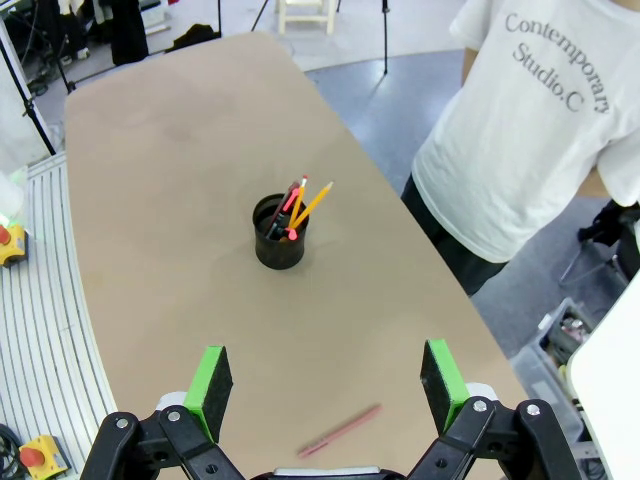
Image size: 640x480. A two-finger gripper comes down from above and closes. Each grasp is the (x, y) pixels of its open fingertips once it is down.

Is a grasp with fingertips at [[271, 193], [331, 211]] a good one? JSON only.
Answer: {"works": true}

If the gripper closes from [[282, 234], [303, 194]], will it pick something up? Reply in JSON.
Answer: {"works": false, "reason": "finger_hits_object"}

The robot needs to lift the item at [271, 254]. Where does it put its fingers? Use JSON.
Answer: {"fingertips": [[268, 205], [311, 238]]}

